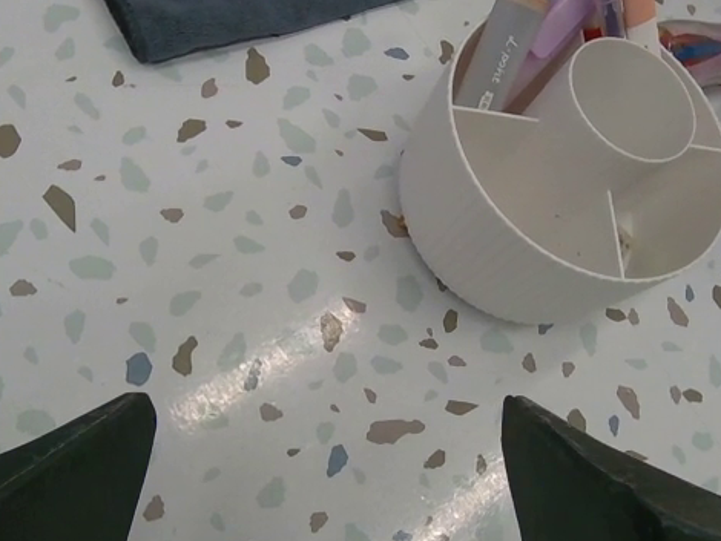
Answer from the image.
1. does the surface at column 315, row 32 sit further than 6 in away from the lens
yes
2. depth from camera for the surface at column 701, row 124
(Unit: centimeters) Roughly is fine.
Depth: 31 cm.
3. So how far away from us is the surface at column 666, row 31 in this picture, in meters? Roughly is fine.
Approximately 0.39 m.
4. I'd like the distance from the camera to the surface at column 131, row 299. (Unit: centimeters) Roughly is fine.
Its depth is about 29 cm.
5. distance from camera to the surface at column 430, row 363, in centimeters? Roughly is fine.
It's about 32 cm away.
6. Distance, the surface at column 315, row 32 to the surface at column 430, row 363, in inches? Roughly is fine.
Close to 8 in.
